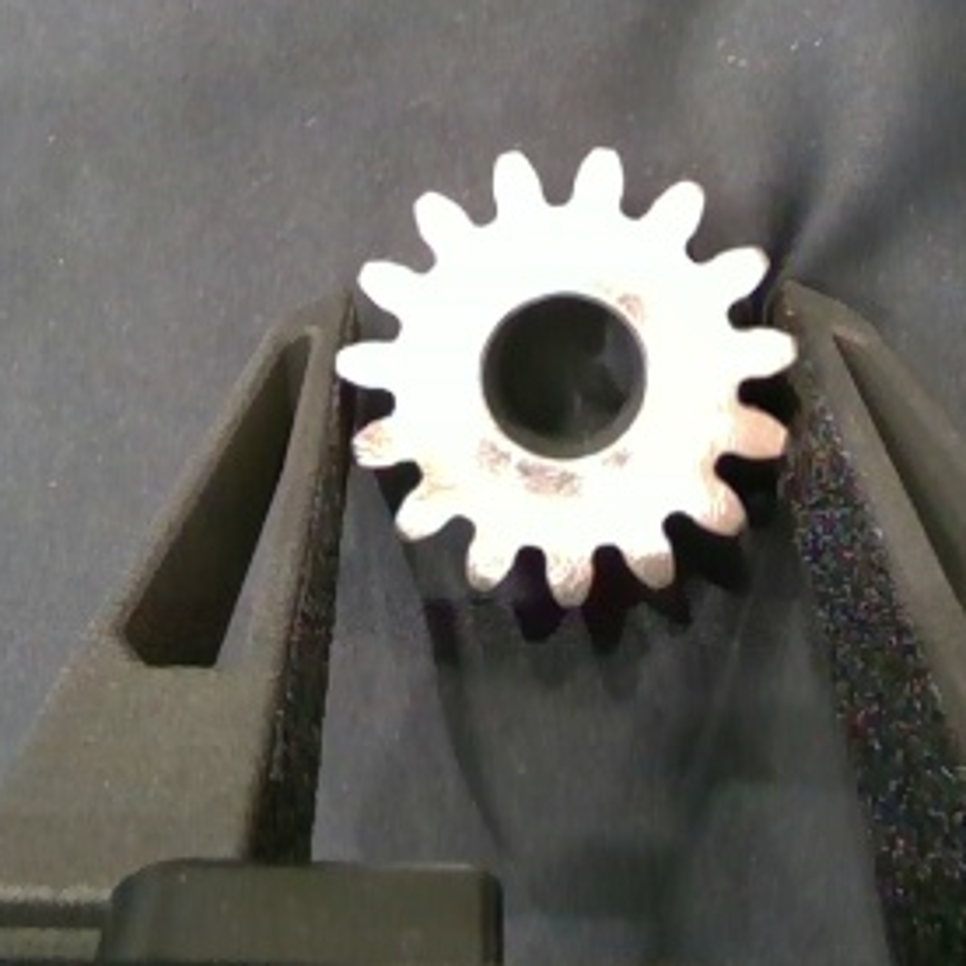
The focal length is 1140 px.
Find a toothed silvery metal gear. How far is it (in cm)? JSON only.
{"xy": [561, 369], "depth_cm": 12.0}
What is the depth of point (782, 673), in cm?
12.4
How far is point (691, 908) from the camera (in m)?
0.13
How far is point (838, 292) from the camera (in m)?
0.12
